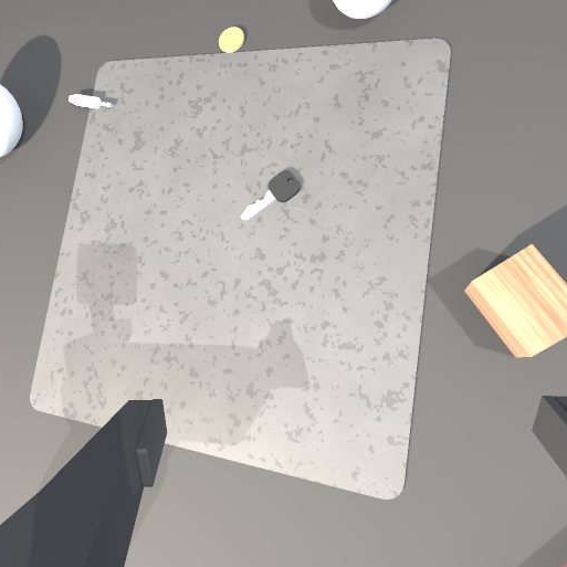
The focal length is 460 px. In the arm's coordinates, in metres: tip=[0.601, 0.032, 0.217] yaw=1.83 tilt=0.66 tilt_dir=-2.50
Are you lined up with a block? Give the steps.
Block: at (528, 303)
Going straight down, the gripper lands at: (382, 382)
Gap right in the picture ≈ 0.071 m
Gap up in the picture ≈ 0.039 m
Picture right, in the arm's axes = (cos(yaw), sin(yaw)) = (cos(1.83), sin(1.83)) = (-0.256, 0.967)
Picture up, in the arm's axes = (-sin(yaw), cos(yaw)) = (-0.967, -0.256)
Move = gap right × picture right + gap up × picture up = 0.071 × (-0.256, 0.967) + 0.039 × (-0.967, -0.256) = (-0.056, 0.059) m
Goal = tip + move = (0.601, 0.032) + (-0.056, 0.059) = (0.545, 0.091) m
Distance to move = √((-0.056)² + 0.059²) = 0.081 m
Lined up (within 0.02 m)? 0.081 ≥ 0.02, so no
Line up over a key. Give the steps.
Key: at (274, 193)
Going straight down, the gripper lands at: (382, 382)
Gap right in the picture ≈ -0.062 m
Gap up in the picture ≈ 0.123 m
Picture right, in the arm's axes = (cos(yaw), sin(yaw)) = (cos(1.83), sin(1.83)) = (-0.256, 0.967)
Picture up, in the arm's axes = (-sin(yaw), cos(yaw)) = (-0.967, -0.256)
Move = gap right × picture right + gap up × picture up = -0.062 × (-0.256, 0.967) + 0.123 × (-0.967, -0.256) = (-0.103, -0.091) m
Goal = tip + move = (0.601, 0.032) + (-0.103, -0.091) = (0.498, -0.059) m
Distance to move = √((-0.103)² + (-0.091)²) = 0.137 m
Already lined up (within 0.02 m)? 0.137 ≥ 0.02, so no
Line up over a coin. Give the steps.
Coin: at (231, 40)
Going straight down, the gripper lands at: (382, 382)
Gap right in the picture ≈ -0.093 m
Gap up in the picture ≈ 0.248 m
Picture right, in the arm's axes = (cos(yaw), sin(yaw)) = (cos(1.83), sin(1.83)) = (-0.256, 0.967)
Picture up, in the arm's axes = (-sin(yaw), cos(yaw)) = (-0.967, -0.256)
Move = gap right × picture right + gap up × picture up = -0.093 × (-0.256, 0.967) + 0.248 × (-0.967, -0.256) = (-0.216, -0.153) m
Goal = tip + move = (0.601, 0.032) + (-0.216, -0.153) = (0.385, -0.121) m
Distance to move = √((-0.216)² + (-0.153)²) = 0.265 m
Already lined up (within 0.02 m)? 0.265 ≥ 0.02, so no
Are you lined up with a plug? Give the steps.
Plug: at (87, 101)
Going straight down, the gripper lands at: (382, 382)
Gap right in the picture ≈ -0.213 m
Gap up in the picture ≈ 0.220 m
Picture right, in the arm's axes = (cos(yaw), sin(yaw)) = (cos(1.83), sin(1.83)) = (-0.256, 0.967)
Picture up, in the arm's axes = (-sin(yaw), cos(yaw)) = (-0.967, -0.256)
Move = gap right × picture right + gap up × picture up = -0.213 × (-0.256, 0.967) + 0.220 × (-0.967, -0.256) = (-0.158, -0.262) m
Goal = tip + move = (0.601, 0.032) + (-0.158, -0.262) = (0.443, -0.230) m
Distance to move = √((-0.158)² + (-0.262)²) = 0.306 m
Lined up (within 0.02 m)? 0.306 ≥ 0.02, so no
